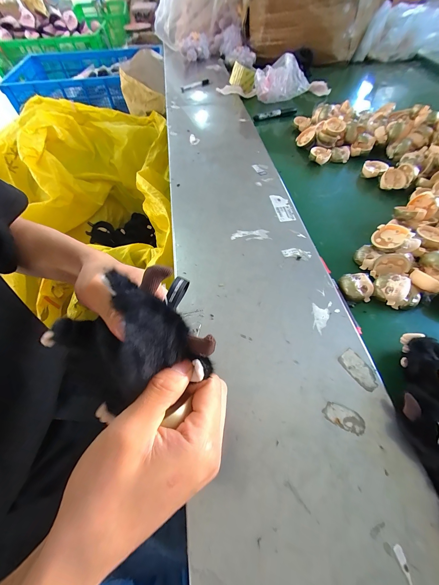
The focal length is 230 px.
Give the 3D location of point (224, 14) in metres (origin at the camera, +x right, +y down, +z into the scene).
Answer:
(0.018, -1.066, 0.876)

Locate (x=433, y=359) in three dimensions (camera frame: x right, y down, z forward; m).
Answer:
(0.243, 0.076, 0.259)

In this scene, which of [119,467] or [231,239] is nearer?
[119,467]

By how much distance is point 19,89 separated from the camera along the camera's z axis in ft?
4.14

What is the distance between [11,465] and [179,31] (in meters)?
1.53

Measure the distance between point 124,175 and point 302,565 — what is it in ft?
3.60

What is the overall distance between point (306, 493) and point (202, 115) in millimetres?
1239

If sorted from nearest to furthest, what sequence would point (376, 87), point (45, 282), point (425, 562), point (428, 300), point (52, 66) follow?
point (425, 562)
point (428, 300)
point (45, 282)
point (376, 87)
point (52, 66)

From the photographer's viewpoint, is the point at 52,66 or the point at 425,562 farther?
the point at 52,66

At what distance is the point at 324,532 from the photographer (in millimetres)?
206

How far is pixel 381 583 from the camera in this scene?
0.19 metres

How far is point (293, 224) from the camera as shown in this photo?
42.3 cm

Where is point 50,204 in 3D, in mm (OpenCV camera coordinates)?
(-538, -278, 726)

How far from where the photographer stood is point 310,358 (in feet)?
0.95

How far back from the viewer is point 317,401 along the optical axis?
0.26m

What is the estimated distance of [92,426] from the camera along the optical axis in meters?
0.31

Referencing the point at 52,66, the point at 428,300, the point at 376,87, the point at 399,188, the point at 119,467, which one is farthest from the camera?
the point at 52,66

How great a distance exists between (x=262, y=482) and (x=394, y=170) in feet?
2.08

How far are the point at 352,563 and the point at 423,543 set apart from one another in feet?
0.22

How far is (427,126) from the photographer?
0.54 m

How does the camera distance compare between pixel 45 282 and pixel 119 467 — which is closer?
pixel 119 467

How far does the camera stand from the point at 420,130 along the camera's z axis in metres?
0.54

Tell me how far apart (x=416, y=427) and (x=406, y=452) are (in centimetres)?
3.0
